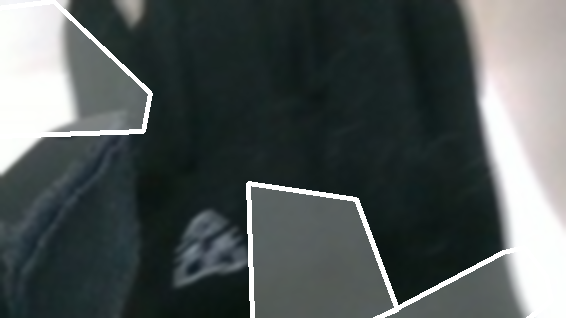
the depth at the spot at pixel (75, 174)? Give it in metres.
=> 0.078 m
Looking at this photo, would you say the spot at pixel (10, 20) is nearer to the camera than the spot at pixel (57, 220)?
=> no
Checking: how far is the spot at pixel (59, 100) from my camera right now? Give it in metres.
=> 0.250 m
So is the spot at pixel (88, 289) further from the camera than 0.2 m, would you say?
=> no
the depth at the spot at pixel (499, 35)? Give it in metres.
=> 0.247 m
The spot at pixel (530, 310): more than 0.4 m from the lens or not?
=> no
